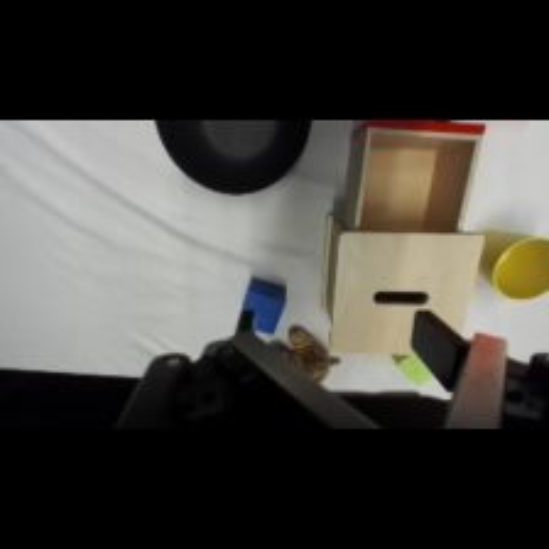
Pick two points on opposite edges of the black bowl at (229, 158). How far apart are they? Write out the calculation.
Actual size ≈ 14.7 cm
Opposite edges: (172, 156), (297, 156)
Size in pixels = 297 − 172 = 125 px
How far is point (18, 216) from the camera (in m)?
0.44
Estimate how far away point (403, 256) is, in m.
0.32
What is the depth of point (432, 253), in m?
0.32
